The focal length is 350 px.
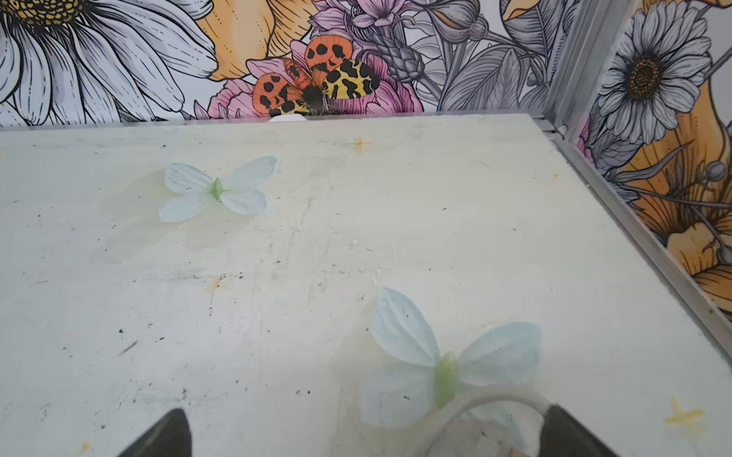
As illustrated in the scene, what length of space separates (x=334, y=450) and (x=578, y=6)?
1.529 feet

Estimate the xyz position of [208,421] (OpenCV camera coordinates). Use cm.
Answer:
(-8.2, 9.4, 18.4)

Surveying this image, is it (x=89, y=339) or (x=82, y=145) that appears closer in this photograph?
(x=89, y=339)

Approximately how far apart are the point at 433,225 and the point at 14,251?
0.321 metres

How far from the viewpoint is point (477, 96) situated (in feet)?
1.472

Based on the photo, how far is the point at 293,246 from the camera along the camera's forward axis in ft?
0.881

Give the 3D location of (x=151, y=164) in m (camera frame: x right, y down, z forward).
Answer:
(-0.209, -0.058, 0.341)

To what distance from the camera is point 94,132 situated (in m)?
0.384

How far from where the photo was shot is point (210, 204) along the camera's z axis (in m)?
0.301

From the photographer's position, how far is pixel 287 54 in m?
0.398

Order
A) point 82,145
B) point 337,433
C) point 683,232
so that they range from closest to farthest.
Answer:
point 337,433 < point 683,232 < point 82,145

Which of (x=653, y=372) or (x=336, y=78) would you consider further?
(x=336, y=78)

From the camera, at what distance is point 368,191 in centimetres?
31.4

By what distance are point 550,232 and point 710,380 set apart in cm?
12.1

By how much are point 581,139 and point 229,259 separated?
43.4 centimetres

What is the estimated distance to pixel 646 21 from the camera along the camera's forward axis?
34.2 centimetres

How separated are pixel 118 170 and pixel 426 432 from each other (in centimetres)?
34.3

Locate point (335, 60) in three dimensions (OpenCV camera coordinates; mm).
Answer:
(-36, -182, 407)

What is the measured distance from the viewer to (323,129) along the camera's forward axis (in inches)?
15.27

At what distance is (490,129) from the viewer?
388mm

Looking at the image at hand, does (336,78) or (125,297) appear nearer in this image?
(125,297)

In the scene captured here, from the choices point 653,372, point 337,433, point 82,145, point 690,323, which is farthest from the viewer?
point 82,145

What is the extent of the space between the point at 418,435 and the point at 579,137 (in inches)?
16.38
